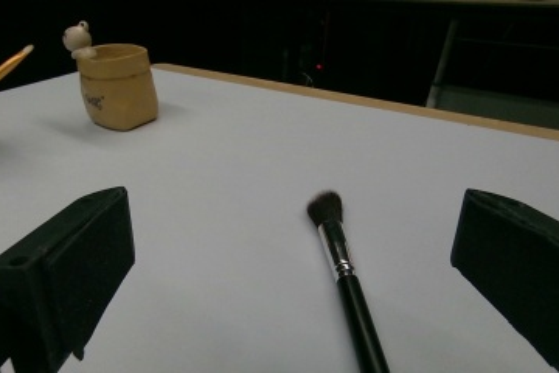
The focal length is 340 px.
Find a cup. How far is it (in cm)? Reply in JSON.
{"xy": [118, 95], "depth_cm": 35.1}
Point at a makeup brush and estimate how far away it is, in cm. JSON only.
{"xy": [325, 205], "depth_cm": 22.2}
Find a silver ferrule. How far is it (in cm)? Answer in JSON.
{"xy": [331, 235], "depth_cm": 20.2}
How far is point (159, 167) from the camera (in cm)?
30.2
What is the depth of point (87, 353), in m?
0.154
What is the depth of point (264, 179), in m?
0.280
